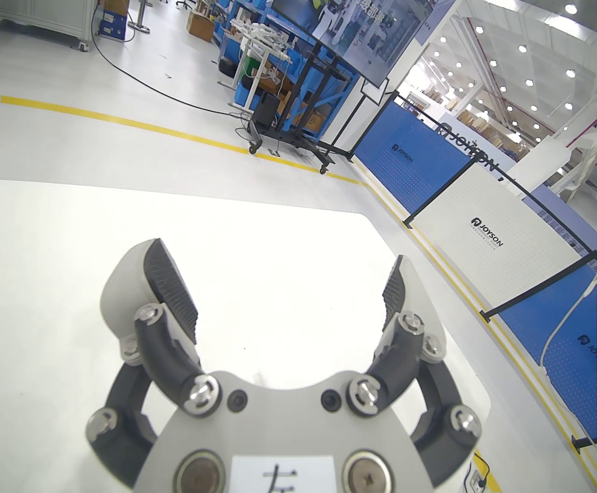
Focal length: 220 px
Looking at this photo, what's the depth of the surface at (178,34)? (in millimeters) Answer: I'd say 3745 mm.
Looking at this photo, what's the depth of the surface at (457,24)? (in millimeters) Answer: I'd say 4012 mm.
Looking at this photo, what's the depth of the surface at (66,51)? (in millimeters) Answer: I'd say 1703 mm.
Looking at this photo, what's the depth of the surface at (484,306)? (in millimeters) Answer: I'd say 2366 mm.
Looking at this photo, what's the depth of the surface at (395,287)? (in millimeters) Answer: I'd say 106 mm.
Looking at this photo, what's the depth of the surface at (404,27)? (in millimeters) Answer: I'd say 1917 mm.
